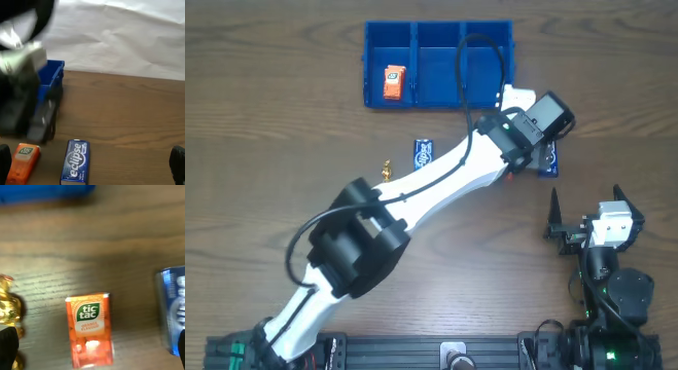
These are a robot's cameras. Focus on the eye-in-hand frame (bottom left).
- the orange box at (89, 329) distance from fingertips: 5 cm.
